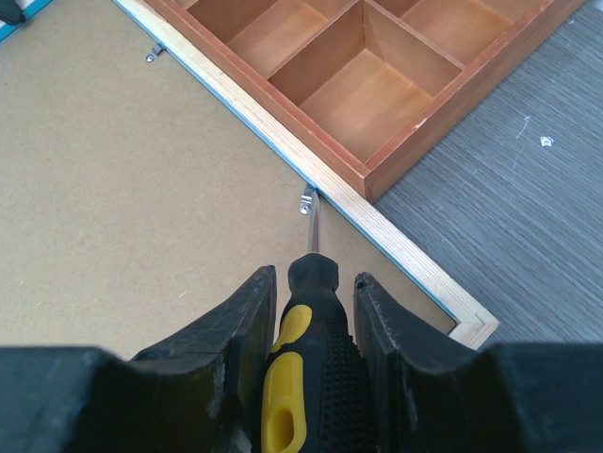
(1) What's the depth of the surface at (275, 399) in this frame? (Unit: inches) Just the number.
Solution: 4.0
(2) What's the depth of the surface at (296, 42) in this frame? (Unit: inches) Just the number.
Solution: 12.1
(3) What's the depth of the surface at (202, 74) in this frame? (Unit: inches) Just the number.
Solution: 11.6
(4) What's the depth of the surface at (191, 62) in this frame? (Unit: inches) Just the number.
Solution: 11.8
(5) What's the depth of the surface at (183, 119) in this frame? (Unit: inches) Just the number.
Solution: 11.7
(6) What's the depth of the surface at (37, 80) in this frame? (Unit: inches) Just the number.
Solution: 13.0
